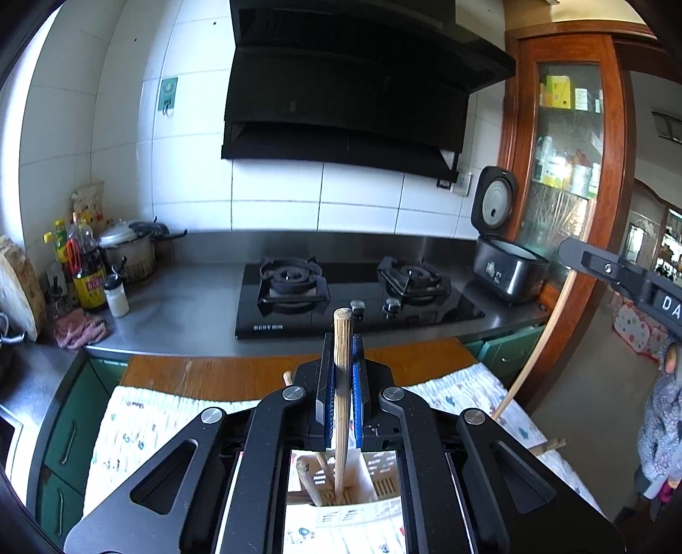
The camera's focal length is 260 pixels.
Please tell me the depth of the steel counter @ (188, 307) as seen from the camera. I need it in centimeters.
63.1 cm

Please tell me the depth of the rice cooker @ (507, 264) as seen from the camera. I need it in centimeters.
82.4 cm

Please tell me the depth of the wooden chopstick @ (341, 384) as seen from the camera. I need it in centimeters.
9.6 cm

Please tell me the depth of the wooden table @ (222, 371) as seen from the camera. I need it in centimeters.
44.6 cm

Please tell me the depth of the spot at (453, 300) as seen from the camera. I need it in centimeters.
84.8 cm

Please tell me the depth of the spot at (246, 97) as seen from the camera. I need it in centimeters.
63.9 cm

